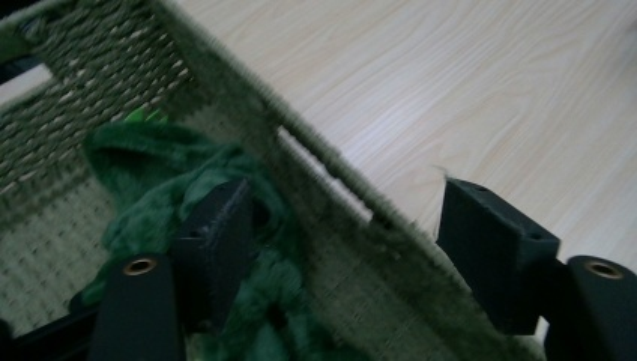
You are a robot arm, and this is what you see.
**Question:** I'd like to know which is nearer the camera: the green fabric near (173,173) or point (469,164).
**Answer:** the green fabric near (173,173)

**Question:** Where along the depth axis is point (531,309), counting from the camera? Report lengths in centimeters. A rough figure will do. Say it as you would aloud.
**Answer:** seven centimetres

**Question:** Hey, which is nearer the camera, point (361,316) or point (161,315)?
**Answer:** point (161,315)

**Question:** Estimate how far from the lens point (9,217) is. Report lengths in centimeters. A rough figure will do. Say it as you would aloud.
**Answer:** twenty-seven centimetres

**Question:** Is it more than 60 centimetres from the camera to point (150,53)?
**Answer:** nope

